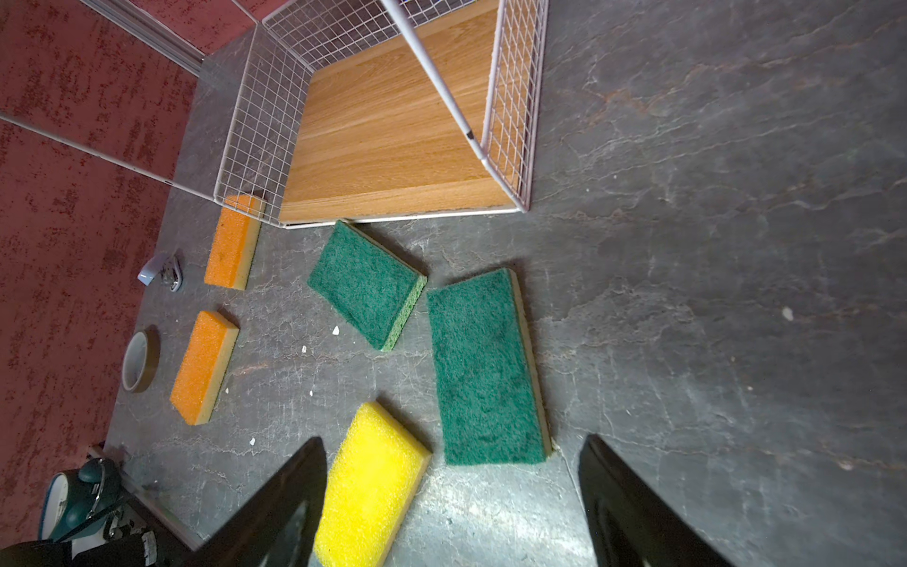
If the orange sponge near (193, 396) were turned to face the yellow floor sponge near (379, 467), would it be facing to the right or left in the photo?
Right.
Pushing the yellow floor sponge near (379, 467) over toward the orange sponge near (193, 396): right or left, camera view?
Left.
